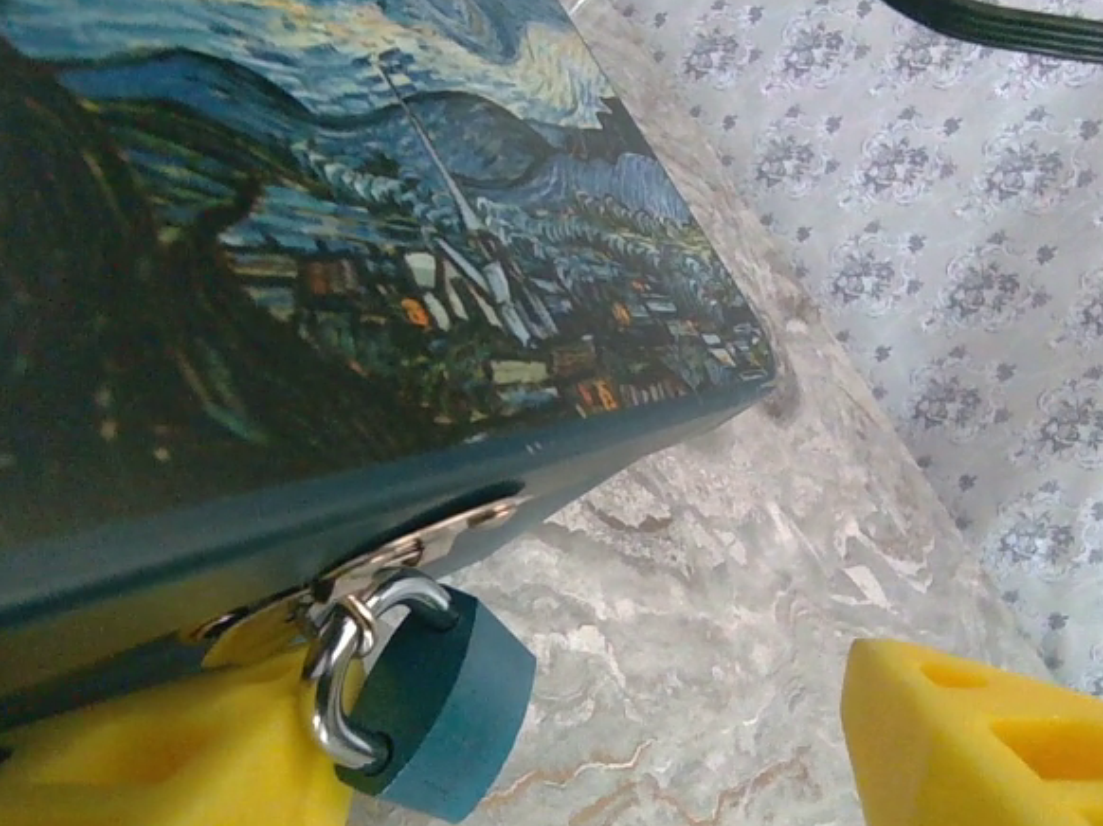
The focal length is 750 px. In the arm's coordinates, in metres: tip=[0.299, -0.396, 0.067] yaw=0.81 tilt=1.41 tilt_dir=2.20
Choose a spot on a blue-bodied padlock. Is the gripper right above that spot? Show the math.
Blue-bodied padlock: at (425, 739)
Going straight down, the gripper lands at: (373, 793)
Error right in the image ~ -0.018 m (measured in the arm's xy plane; from this camera angle, the point appears right of the landing spot)
Error up in the image ~ -0.012 m (measured in the arm's xy plane; from this camera angle, the point appears above the landing spot)
Image right, in the arm's axes = (cos(yaw), sin(yaw)) = (cos(0.81), sin(0.81)) = (0.689, 0.724)
Image up, in the arm's axes = (-sin(yaw), cos(yaw)) = (-0.724, 0.689)
Move = error right * image right + error up * image up = -0.018 * (0.689, 0.724) + (-0.012) * (-0.724, 0.689) = (-0.004, -0.021) m
Goal = tip + move = (0.299, -0.396) + (-0.004, -0.021) = (0.295, -0.417) m
Distance to move = sqrt((-0.004)**2 + (-0.021)**2) = 0.021 m
Lined up (within 0.02 m)? 0.021 >= 0.02, so no
